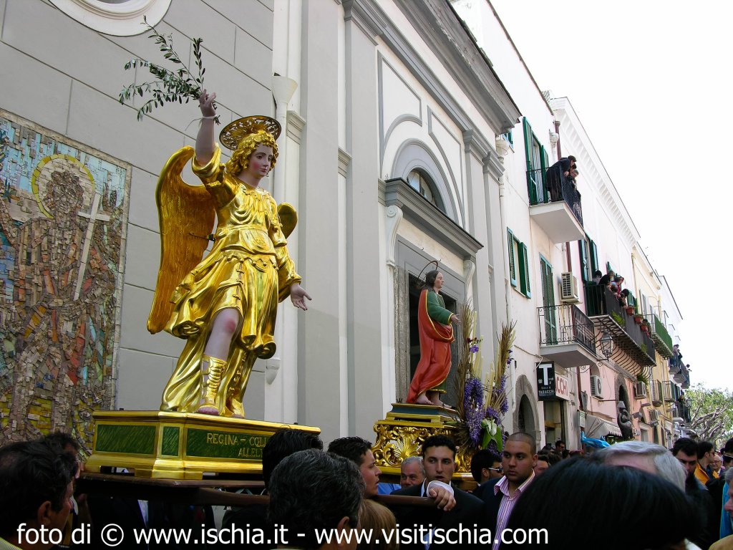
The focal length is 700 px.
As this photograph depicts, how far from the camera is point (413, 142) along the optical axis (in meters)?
11.7

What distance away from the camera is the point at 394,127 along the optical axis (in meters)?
11.1

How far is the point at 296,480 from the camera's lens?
2088mm

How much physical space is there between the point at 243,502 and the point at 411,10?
34.8 feet

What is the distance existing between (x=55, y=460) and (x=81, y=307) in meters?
2.99

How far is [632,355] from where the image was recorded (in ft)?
90.2

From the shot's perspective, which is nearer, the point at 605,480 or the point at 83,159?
the point at 605,480

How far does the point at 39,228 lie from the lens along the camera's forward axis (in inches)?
193

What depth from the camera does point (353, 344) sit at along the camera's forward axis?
342 inches

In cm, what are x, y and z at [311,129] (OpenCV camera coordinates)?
(-66, -177, 852)

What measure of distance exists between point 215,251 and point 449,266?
8.67 meters

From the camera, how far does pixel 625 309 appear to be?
85.8ft

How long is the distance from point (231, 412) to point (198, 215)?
1.27 meters

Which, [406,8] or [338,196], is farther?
[406,8]

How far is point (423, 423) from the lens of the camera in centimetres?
693

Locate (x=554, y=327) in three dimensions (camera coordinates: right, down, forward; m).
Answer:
(4.89, 1.37, 18.31)

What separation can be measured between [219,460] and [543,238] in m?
17.0

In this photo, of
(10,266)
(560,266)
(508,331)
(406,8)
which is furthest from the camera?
(560,266)

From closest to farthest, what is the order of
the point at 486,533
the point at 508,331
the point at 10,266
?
1. the point at 486,533
2. the point at 10,266
3. the point at 508,331

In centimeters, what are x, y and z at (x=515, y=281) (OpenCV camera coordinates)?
(336, 15, 1588)

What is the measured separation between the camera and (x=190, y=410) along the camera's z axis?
3.80m

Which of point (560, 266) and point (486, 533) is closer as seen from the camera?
point (486, 533)

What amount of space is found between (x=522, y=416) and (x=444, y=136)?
21.9 ft
